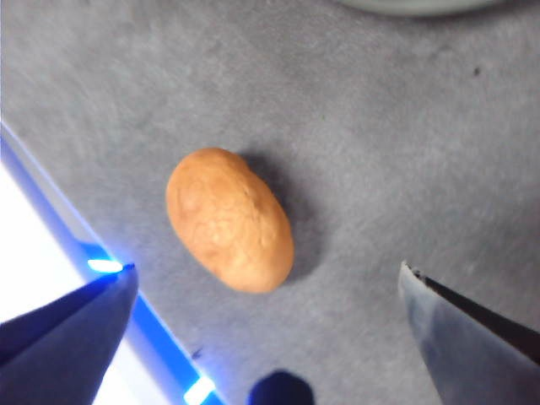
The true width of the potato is 6 cm.
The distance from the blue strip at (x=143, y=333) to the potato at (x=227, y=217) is 12 cm.
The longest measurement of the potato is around 9 cm.
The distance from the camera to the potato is 20 cm.
